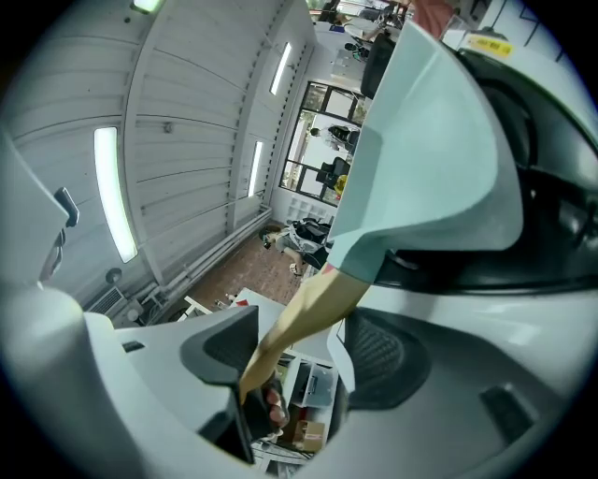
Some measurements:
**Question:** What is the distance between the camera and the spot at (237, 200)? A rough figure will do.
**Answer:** 2.8 m

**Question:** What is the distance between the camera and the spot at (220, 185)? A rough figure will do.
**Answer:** 2.4 m

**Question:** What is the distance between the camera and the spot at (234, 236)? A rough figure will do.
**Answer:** 2.9 m

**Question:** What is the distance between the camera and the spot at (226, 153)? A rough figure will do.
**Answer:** 2.2 m

